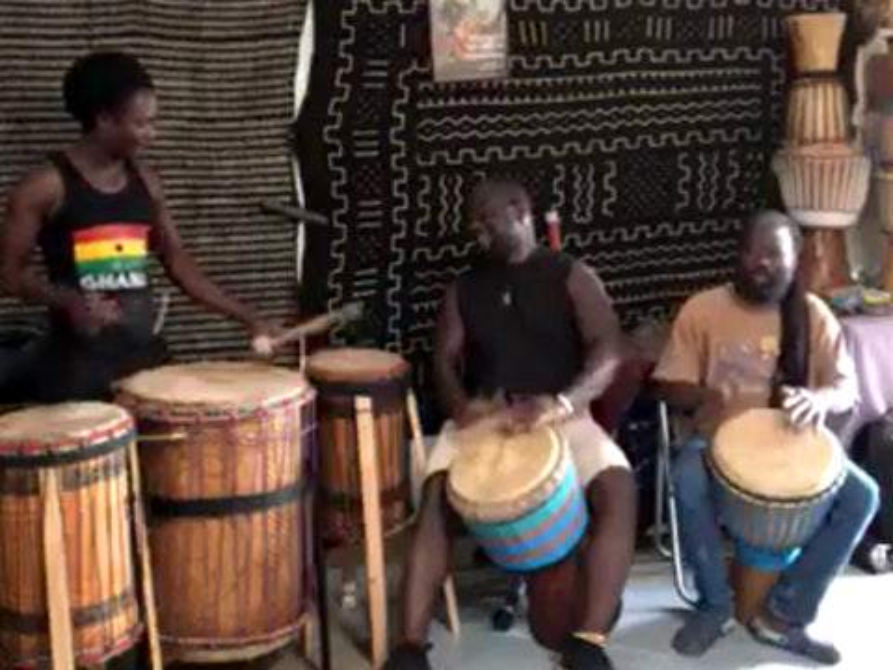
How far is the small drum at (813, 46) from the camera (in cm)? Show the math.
Opposite edges: (816, 12), (816, 73)
Physical size ≈ 21.6 cm
Size in the image = 73 - 12 = 61 px
Focal length ≈ 1170 px
Depth = focal length × physical size / size in the image = 1170 × 21.6 / 61 = 414.3 cm
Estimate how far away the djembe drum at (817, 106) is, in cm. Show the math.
Opposite edges: (817, 76), (817, 143)
Physical size ≈ 24.1 cm
Size in the image = 143 - 76 = 67 px
Depth = focal length × physical size / size in the image = 1170 × 24.1 / 67 = 420.9 cm
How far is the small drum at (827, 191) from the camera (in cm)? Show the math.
Opposite edges: (772, 169), (871, 169)
Physical size ≈ 35.1 cm
Size in the image = 871 - 772 = 99 px
Depth = focal length × physical size / size in the image = 1170 × 35.1 / 99 = 414.8 cm
